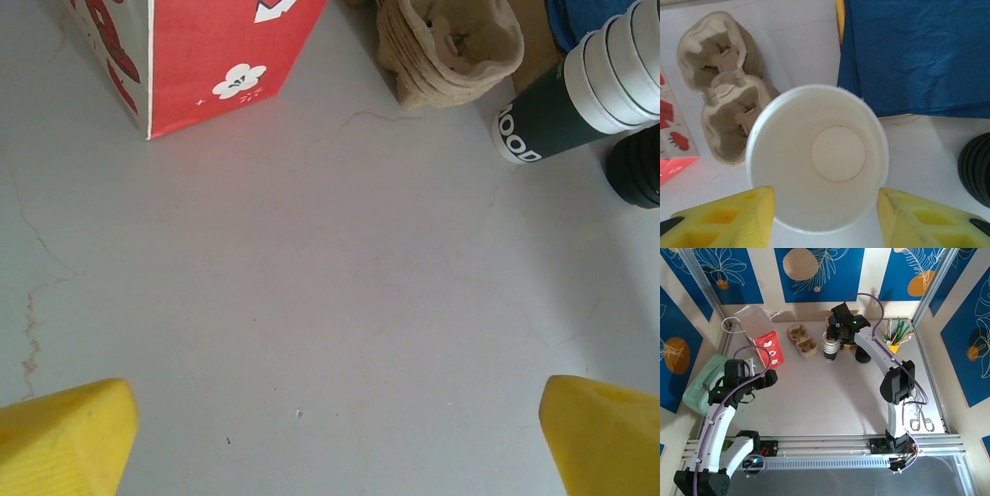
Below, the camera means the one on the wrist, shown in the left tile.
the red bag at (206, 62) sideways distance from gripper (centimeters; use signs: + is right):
-7.0
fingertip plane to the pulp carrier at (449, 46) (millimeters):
324
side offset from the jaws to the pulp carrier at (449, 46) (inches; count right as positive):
3.9
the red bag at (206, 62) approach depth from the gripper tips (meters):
0.170
